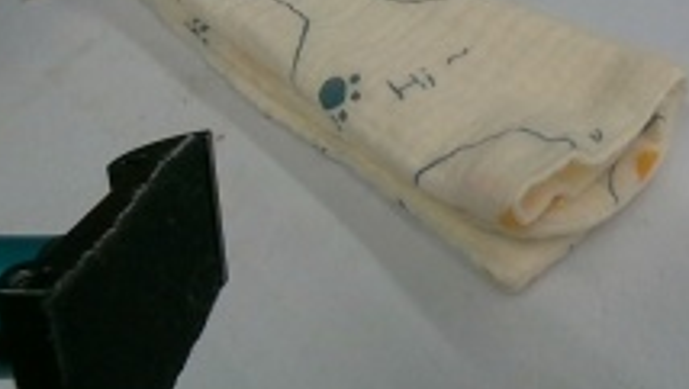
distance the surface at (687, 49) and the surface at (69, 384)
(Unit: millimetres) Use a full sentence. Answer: The surface at (687, 49) and the surface at (69, 384) are 193 millimetres apart.
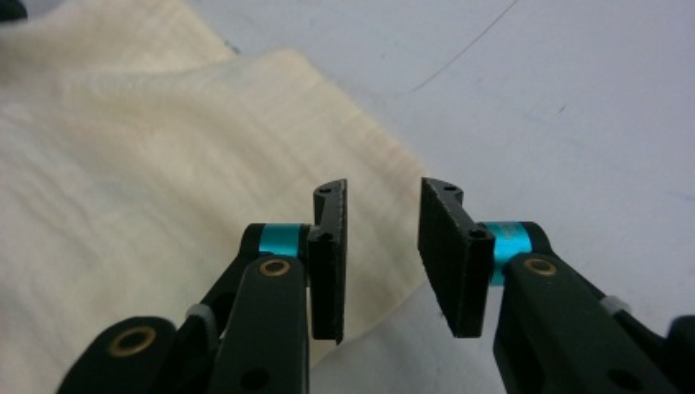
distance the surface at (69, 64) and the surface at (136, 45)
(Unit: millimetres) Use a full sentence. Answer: The surface at (69, 64) and the surface at (136, 45) are 42 millimetres apart.
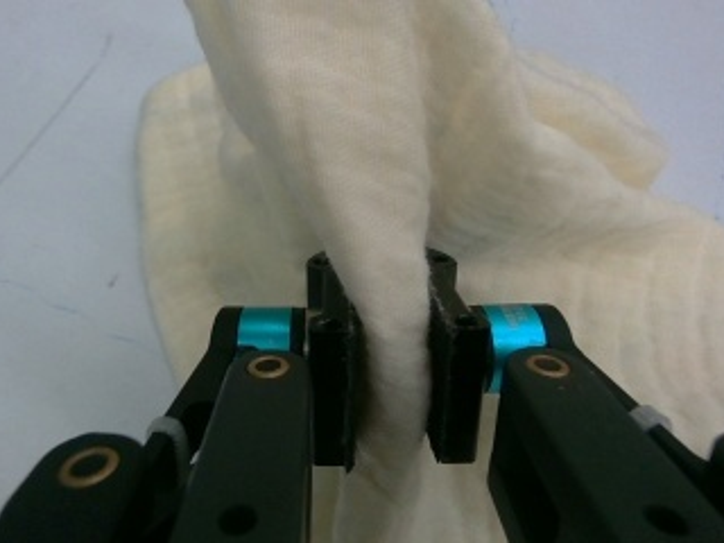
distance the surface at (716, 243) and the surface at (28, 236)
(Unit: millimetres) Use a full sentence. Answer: The surface at (716, 243) and the surface at (28, 236) are 193 millimetres apart.
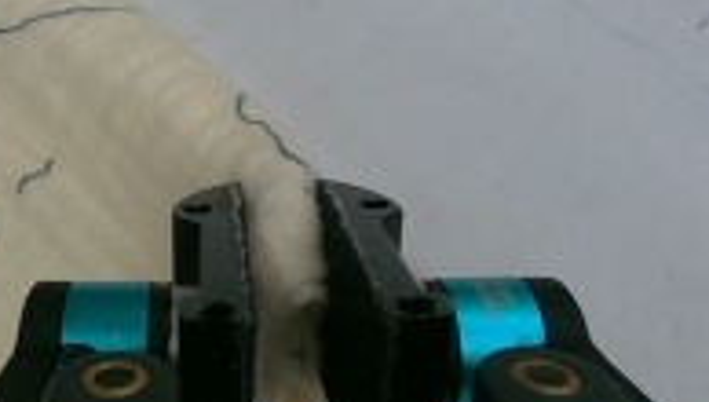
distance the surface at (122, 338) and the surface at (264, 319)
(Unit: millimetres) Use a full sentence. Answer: The surface at (122, 338) and the surface at (264, 319) are 22 millimetres apart.
